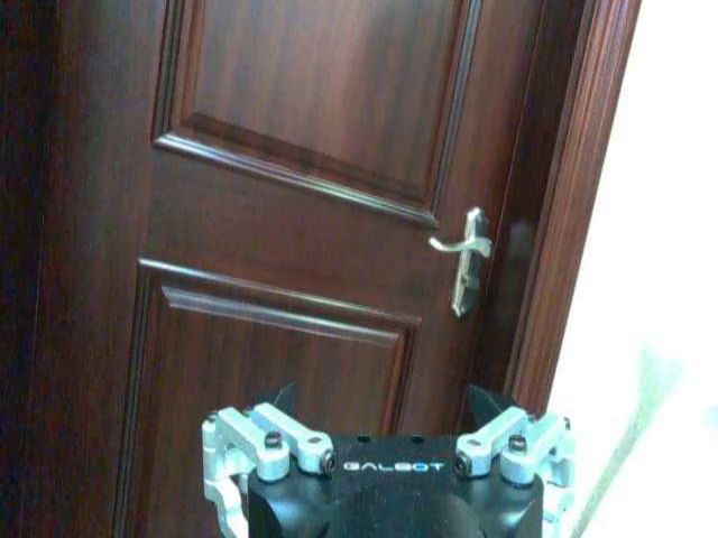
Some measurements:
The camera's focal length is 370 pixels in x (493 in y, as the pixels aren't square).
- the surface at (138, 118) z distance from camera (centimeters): 49
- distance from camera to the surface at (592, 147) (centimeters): 54
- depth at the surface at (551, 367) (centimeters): 58
